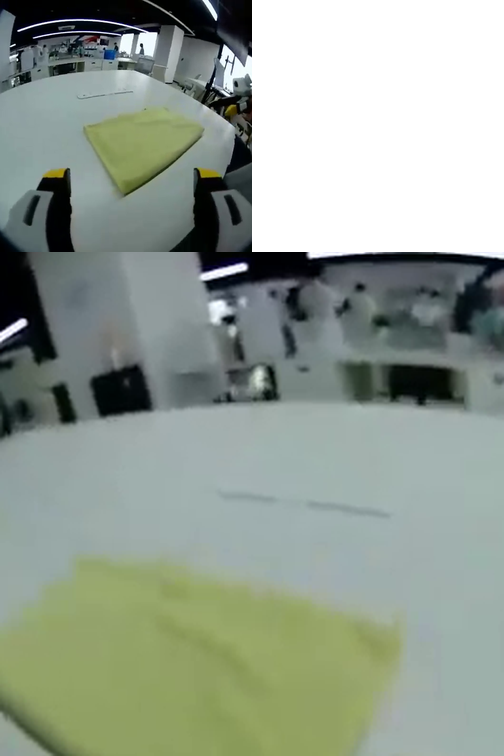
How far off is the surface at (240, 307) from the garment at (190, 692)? 2574 mm.
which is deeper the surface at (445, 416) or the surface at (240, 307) The surface at (240, 307).
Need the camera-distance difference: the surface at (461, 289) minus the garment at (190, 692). 4646 mm.
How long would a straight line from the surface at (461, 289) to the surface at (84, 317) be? 5384 mm.
